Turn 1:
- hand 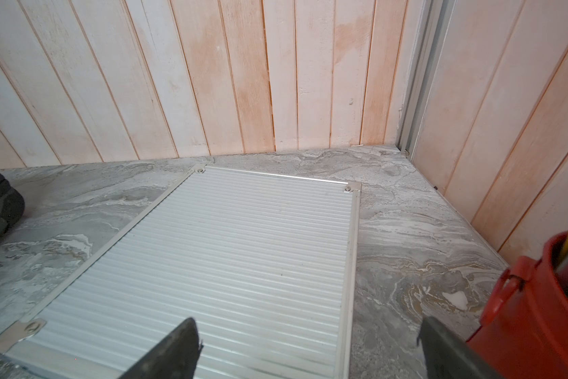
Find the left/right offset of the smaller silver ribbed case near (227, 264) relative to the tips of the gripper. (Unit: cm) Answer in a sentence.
Centering the tool tip on the smaller silver ribbed case near (227, 264) calls for a sideways translation of 6.7 cm to the left.
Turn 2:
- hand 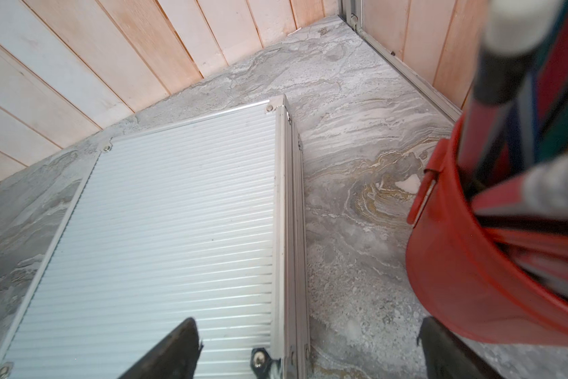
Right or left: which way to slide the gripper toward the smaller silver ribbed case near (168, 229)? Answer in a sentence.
Compared with the jaws, the smaller silver ribbed case near (168, 229) is off to the left.
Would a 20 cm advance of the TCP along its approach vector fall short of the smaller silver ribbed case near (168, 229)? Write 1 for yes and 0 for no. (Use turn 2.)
0
